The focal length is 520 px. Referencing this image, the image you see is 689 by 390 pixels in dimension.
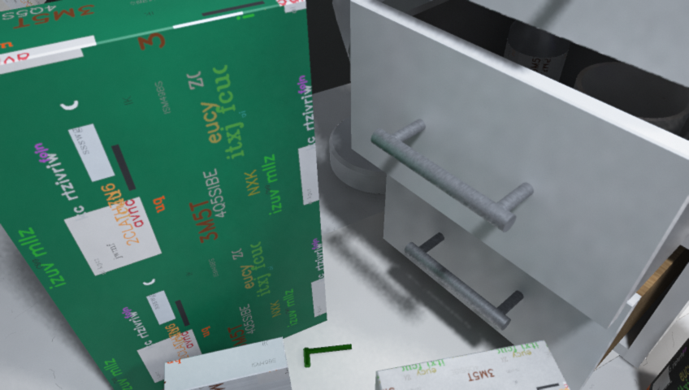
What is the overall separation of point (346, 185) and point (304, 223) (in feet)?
0.796

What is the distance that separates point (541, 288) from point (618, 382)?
0.442 feet

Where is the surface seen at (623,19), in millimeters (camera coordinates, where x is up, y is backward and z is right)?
(78, -232, 124)

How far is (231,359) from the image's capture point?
38.0 cm

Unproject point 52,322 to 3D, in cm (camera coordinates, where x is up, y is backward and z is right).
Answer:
(-12.1, -49.2, -27.6)

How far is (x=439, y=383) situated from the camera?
256mm

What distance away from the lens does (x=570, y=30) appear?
25.3cm

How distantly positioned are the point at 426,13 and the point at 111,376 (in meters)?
0.362

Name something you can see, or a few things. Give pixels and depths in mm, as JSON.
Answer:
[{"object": "hex key", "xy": [322, 349], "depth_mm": 459}]

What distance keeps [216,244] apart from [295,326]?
0.468 ft

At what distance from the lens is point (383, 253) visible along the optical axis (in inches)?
21.42

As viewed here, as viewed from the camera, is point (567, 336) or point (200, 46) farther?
point (567, 336)

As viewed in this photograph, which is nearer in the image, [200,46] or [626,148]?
[626,148]

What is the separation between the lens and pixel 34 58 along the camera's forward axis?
9.29 inches

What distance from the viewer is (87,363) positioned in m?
0.461

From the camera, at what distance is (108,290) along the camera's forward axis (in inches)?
13.50

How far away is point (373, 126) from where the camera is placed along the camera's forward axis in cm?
38.3

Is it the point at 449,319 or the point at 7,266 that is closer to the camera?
the point at 449,319
